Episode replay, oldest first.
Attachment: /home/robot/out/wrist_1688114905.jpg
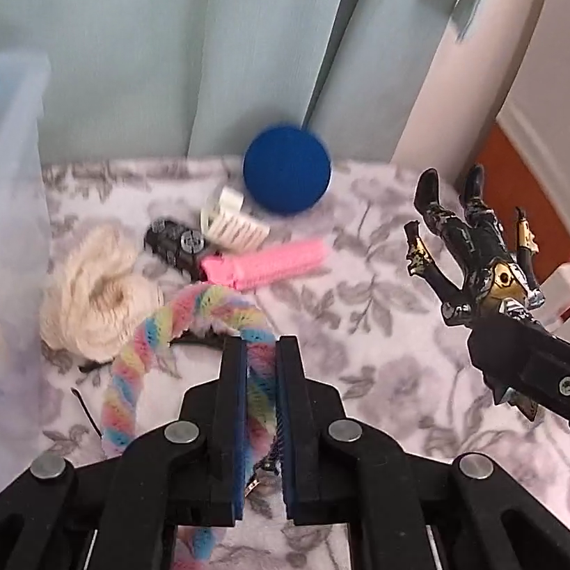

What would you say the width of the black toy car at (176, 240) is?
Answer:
36 millimetres
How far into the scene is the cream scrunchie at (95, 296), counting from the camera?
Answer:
266 millimetres
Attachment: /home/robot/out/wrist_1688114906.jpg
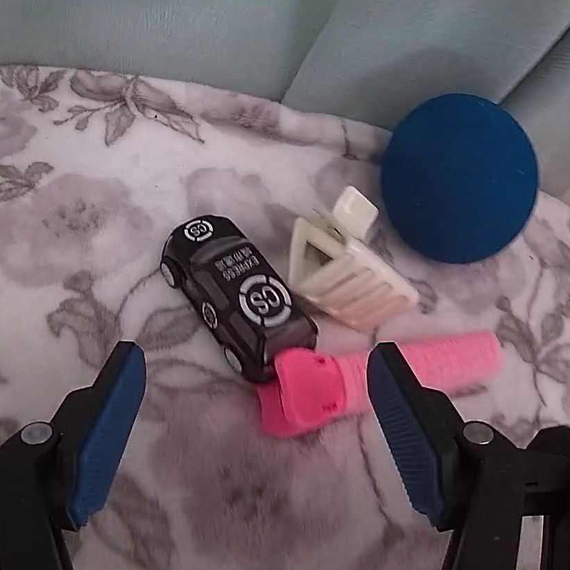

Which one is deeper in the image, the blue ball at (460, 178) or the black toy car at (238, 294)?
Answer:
The blue ball
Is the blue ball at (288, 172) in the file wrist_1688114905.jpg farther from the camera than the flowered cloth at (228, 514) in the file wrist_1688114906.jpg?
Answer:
Yes
